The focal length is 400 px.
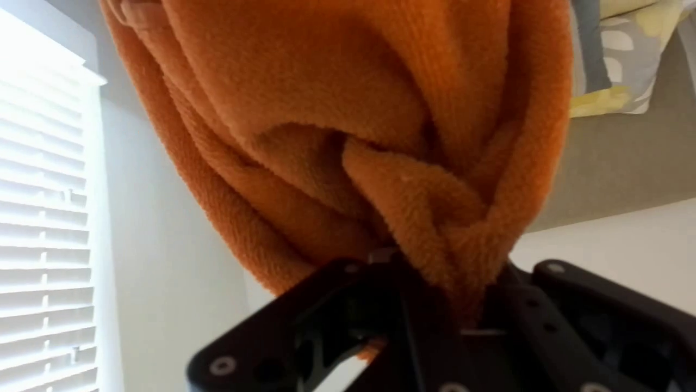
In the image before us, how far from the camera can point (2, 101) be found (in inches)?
31.69

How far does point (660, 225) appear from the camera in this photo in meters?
1.26

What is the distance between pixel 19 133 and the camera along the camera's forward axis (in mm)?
816

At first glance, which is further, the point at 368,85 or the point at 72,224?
the point at 72,224

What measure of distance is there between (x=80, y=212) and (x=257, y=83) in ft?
3.26

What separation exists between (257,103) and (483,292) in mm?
81

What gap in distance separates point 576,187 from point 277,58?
141.0 centimetres

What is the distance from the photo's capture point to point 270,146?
0.12m

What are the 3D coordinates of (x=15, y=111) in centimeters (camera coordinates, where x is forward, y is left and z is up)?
(82.4, 69.0, 17.8)

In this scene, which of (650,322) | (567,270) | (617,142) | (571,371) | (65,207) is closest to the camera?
(571,371)

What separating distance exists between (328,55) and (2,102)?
3.255 feet

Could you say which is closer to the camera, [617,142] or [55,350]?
[55,350]

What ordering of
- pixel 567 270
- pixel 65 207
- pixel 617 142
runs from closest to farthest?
pixel 567 270, pixel 65 207, pixel 617 142

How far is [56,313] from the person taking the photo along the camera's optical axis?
790 millimetres

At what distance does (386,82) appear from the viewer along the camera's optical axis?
0.12 m

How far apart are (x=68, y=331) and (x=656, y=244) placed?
1.59 metres

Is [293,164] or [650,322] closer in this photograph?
[650,322]

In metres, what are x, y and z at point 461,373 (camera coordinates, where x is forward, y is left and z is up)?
(0.072, -0.020, -0.032)

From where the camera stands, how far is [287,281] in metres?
0.14

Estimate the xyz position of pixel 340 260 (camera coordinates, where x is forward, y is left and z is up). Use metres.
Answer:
(0.121, 0.003, -0.019)

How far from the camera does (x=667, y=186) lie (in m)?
1.26

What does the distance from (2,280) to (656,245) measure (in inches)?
65.10

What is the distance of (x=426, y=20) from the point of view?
0.10 meters
